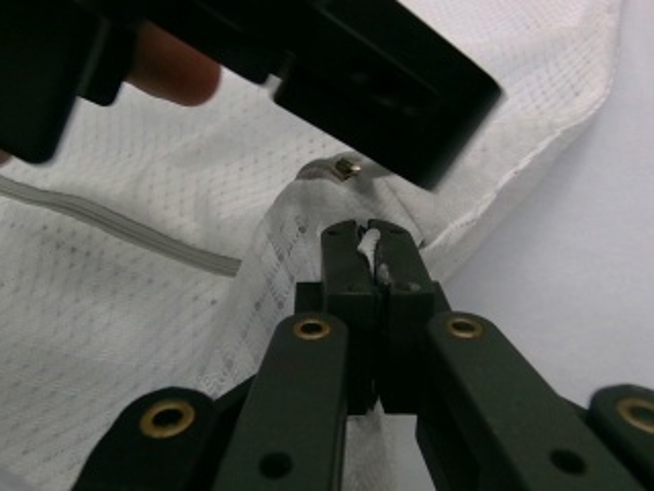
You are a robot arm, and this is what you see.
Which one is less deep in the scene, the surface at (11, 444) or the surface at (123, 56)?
the surface at (123, 56)

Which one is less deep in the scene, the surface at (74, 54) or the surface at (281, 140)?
the surface at (74, 54)

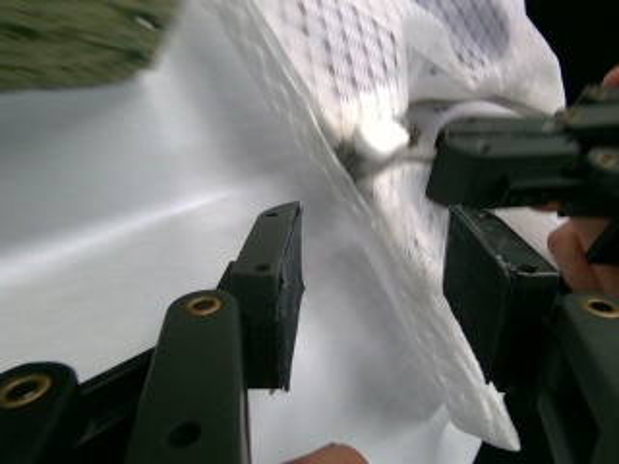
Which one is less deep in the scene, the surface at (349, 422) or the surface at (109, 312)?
the surface at (109, 312)

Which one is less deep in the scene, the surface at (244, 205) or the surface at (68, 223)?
the surface at (68, 223)

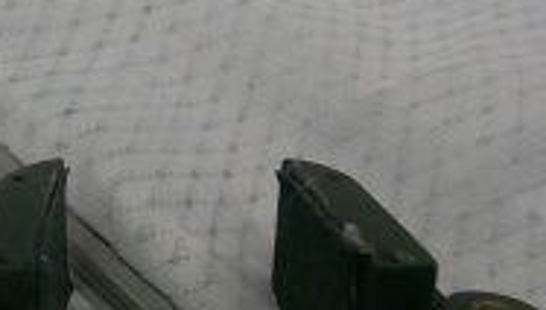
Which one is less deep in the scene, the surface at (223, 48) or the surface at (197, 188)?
the surface at (197, 188)

